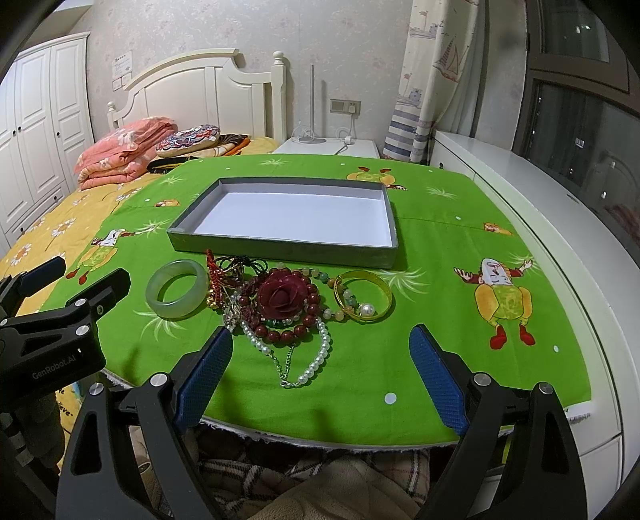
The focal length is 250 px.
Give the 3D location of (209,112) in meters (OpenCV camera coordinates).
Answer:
(-0.728, -0.979, 1.249)

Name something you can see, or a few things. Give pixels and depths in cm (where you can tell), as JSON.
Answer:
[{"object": "green cloth", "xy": [440, 248], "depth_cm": 30.9}, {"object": "grey box", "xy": [280, 252], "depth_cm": 28.2}, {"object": "red rose", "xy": [285, 296], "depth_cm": 21.4}, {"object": "gold bangle", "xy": [363, 295]}]

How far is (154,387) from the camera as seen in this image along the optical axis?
63 millimetres

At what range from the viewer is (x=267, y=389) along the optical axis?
175mm

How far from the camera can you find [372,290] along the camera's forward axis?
0.255 metres

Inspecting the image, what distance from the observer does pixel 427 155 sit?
880mm

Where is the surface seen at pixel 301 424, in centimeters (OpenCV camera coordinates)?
(-1.6, 11.9, 15.6)

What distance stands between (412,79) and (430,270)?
1041 mm

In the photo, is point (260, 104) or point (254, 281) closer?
point (254, 281)

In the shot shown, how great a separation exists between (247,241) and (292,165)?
32.7cm

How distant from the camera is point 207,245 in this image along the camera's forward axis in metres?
0.287

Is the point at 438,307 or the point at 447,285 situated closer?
the point at 438,307

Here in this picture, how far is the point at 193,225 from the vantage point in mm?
334

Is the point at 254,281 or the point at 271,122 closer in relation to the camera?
the point at 254,281

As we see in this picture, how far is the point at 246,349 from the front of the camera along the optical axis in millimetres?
200

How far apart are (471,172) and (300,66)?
1.156 meters

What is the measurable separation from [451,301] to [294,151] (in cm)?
110.8

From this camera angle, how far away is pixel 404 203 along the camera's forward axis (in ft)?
1.308
